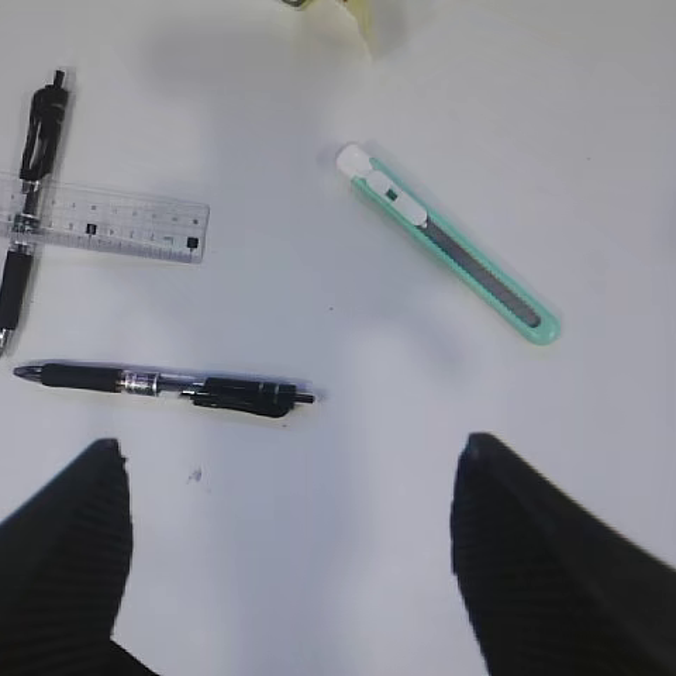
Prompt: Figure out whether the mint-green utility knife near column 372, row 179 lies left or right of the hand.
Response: Going by the photo, right.

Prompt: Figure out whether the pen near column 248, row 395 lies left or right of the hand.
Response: Going by the photo, left.

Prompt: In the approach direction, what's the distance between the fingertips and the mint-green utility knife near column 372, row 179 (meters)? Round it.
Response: 0.21 m in the pointing direction.

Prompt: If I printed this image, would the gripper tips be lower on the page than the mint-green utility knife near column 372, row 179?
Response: Yes.

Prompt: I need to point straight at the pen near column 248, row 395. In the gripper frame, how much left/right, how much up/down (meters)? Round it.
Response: It's 0.01 m left and 0.09 m down.

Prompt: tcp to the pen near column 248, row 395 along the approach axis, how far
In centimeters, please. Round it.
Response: Looks like 18 cm.

